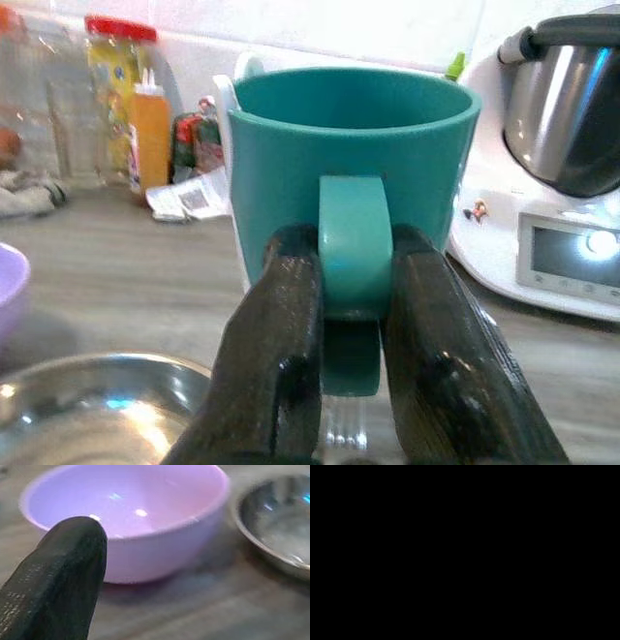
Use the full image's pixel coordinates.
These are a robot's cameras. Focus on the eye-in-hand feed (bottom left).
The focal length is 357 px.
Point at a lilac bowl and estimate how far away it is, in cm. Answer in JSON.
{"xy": [126, 508], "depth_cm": 30.5}
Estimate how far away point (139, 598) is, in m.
0.244
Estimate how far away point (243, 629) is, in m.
0.219
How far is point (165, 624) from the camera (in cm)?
22.3
